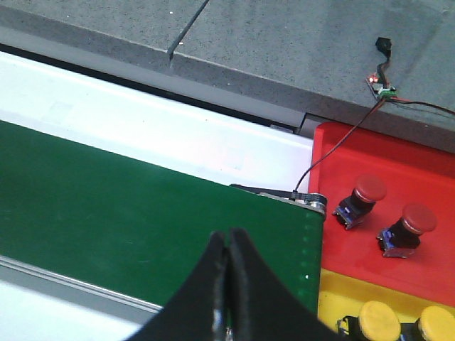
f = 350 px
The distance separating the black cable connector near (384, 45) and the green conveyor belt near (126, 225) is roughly 51.2 cm.
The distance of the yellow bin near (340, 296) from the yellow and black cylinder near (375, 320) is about 8.9 cm.
